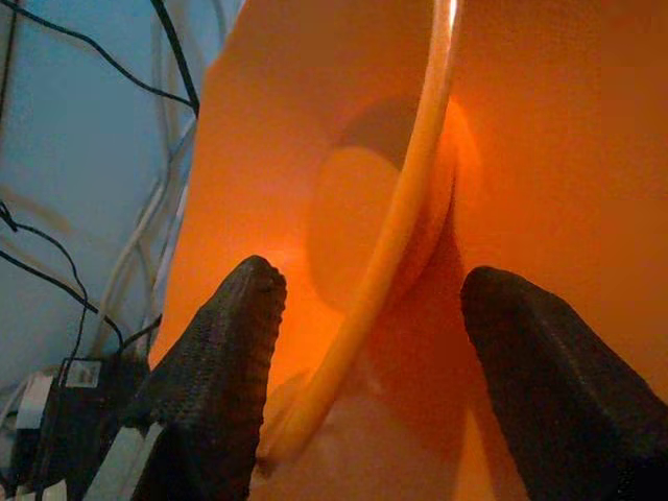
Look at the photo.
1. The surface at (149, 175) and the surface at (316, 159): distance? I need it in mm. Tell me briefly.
The distance from the surface at (149, 175) to the surface at (316, 159) is 281 mm.
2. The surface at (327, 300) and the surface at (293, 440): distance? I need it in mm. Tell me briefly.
The distance from the surface at (327, 300) to the surface at (293, 440) is 109 mm.
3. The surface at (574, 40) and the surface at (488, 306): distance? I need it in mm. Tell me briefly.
The distance from the surface at (574, 40) to the surface at (488, 306) is 68 mm.
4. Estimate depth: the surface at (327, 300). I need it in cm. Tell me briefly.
The distance from the camera to the surface at (327, 300) is 18.6 cm.
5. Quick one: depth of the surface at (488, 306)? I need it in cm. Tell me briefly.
The distance from the camera to the surface at (488, 306) is 9.1 cm.
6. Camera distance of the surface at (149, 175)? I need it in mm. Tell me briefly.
The surface at (149, 175) has a depth from the camera of 415 mm.
